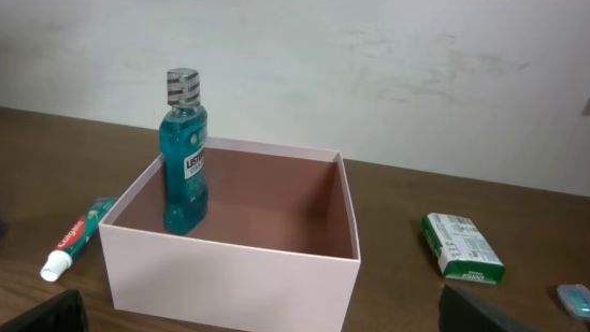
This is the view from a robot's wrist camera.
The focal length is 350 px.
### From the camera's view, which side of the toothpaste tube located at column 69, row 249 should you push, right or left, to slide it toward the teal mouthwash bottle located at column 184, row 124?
left

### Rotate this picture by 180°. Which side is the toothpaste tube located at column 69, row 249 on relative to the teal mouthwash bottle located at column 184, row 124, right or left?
right

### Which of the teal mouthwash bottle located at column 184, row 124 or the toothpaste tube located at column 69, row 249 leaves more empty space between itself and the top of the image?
the toothpaste tube

